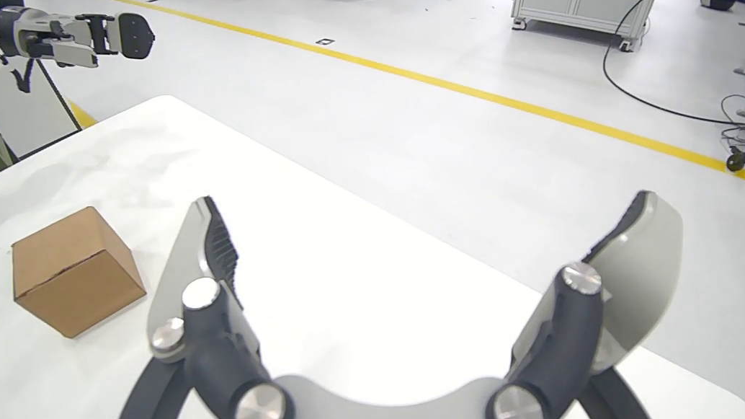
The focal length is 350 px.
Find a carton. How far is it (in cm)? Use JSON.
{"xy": [76, 271], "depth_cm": 31.5}
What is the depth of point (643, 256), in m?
0.084
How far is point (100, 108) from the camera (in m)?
1.675
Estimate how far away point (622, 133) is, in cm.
171.1
